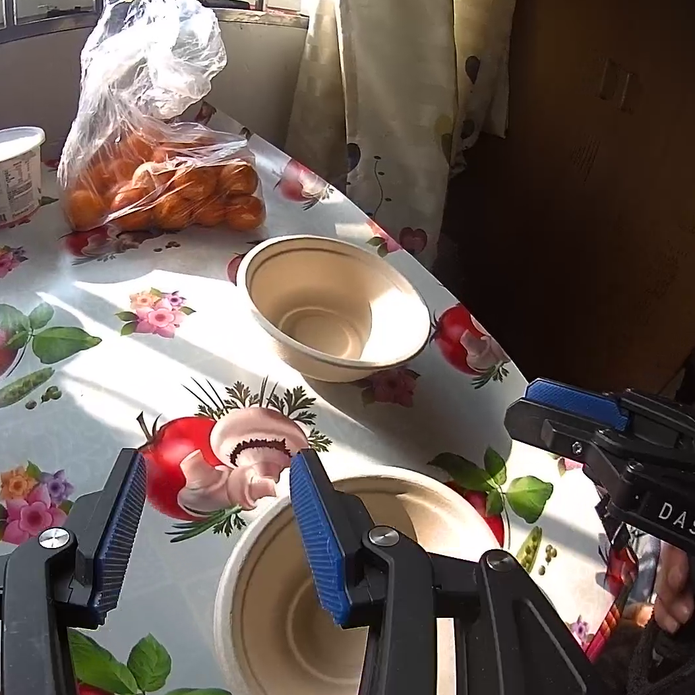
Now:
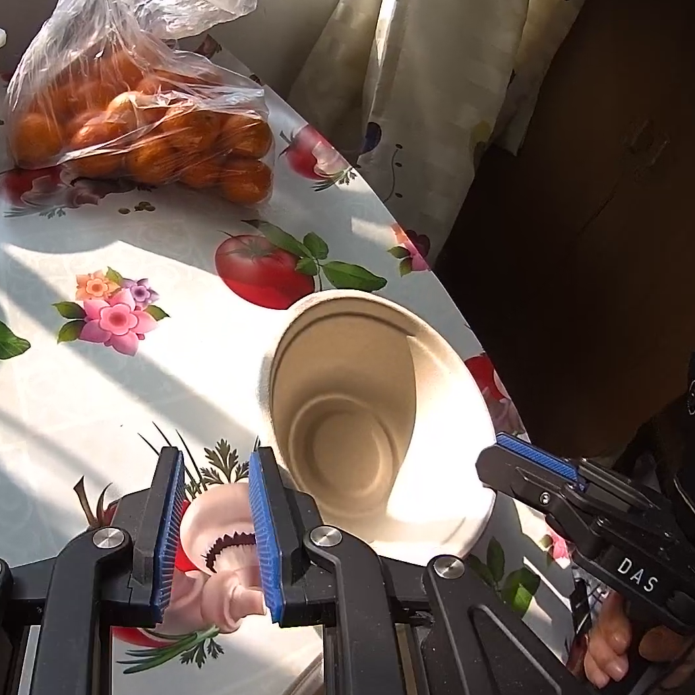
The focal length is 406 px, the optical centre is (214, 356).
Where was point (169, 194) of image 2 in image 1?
[190, 233]
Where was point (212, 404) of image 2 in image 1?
[230, 361]
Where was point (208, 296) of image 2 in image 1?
[224, 295]
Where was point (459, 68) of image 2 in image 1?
[408, 75]
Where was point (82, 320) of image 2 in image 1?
[136, 321]
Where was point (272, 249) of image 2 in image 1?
hidden
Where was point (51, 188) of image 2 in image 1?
[102, 242]
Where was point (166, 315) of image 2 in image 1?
[194, 311]
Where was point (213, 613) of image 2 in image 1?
[237, 495]
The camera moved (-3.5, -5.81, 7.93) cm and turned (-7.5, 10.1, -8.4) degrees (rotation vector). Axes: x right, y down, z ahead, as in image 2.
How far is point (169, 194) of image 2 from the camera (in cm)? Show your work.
In image 1: (190, 233)
Lens distortion: too large to triangulate
Depth by eye ≈ 27.8 cm
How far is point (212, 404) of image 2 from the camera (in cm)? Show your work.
In image 1: (230, 361)
Lens distortion: small
Corrected for the turn = (230, 361) rotated by (7.5, -10.1, 8.4) degrees = (161, 305)
Parallax in y = 305 − 404 = -99 px
Pixels from centre = 305 − 356 = -51 px
Depth = (focal length × move down − pixels from centre × move ahead) ÷ parallax = (406 × (-5.81) − (-51) × 7.93) ÷ (-99) = (-2358.86 − (-404.43)) ÷ (-99) = -1954.43 ÷ (-99) = 19.7 cm
